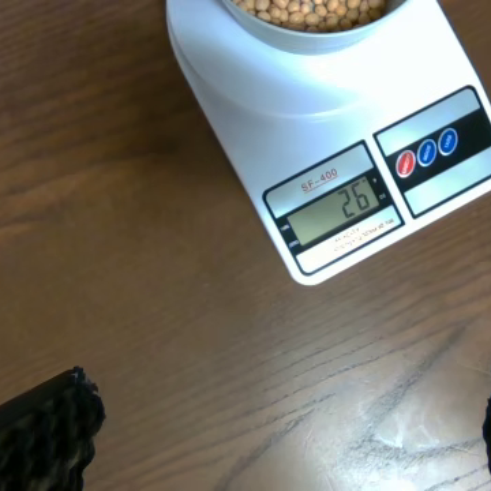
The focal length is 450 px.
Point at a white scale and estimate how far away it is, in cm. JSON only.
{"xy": [358, 130], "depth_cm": 25.5}
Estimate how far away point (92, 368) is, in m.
0.266
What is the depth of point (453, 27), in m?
0.282
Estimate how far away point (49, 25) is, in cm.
27.0
